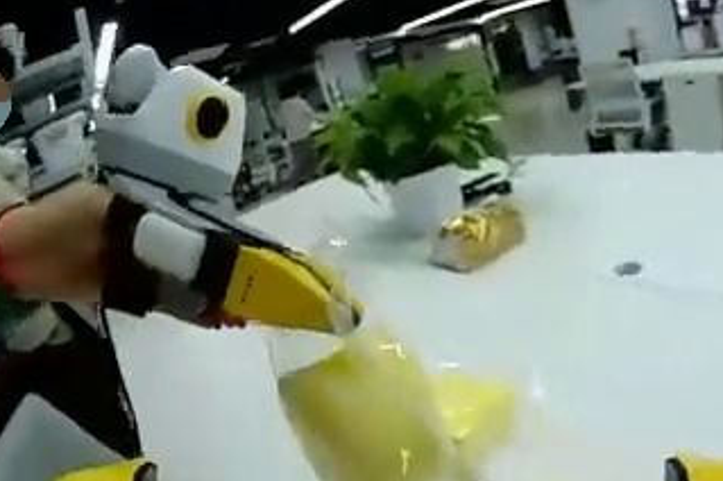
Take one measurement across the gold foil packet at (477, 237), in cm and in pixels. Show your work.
Actual size: about 15.9 cm
Opposite edges: (432, 260), (519, 217)
Apparent size = sqrt((519 - 432)^2 + (260 - 217)^2) = 97 px
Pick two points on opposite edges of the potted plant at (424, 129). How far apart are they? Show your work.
Actual size: about 27.3 cm
Opposite edges: (380, 183), (470, 75)
Apparent size = sqrt((470 - 380)^2 + (183 - 75)^2) = 141 px
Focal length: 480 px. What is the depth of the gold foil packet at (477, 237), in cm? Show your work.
Depth = focal length * actual size / apparent size = 480 * 15.9 / 97 = 78.7 cm
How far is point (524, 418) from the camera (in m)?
0.402
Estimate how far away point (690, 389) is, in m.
0.356
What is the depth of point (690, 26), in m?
4.348
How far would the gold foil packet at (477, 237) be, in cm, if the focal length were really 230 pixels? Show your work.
Depth = focal length * actual size / apparent size = 230 * 15.9 / 97 = 37.7 cm
